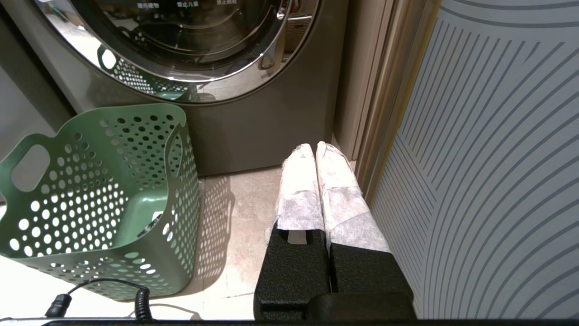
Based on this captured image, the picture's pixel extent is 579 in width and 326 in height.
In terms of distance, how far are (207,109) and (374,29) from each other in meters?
0.436

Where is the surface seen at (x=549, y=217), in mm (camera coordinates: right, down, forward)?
(203, 44, 229)

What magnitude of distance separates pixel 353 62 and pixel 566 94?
599 millimetres

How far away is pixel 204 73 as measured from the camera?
0.666 m

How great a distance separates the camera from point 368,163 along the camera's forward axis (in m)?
0.499

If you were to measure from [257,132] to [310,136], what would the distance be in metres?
0.167

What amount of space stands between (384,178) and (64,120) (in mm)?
789

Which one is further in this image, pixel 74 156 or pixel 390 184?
pixel 74 156

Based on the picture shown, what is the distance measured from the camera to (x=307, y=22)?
626mm

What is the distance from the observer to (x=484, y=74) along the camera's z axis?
26.7 centimetres

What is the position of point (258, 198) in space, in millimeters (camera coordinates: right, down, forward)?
(-102, 109, 881)

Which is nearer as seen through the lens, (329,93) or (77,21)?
(77,21)

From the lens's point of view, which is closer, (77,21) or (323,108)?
(77,21)

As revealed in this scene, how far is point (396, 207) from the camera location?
48.1 cm

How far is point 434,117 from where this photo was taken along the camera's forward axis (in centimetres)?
35.0

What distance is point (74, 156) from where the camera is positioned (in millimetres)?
661

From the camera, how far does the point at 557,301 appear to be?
23.4 centimetres

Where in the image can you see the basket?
[104, 199]
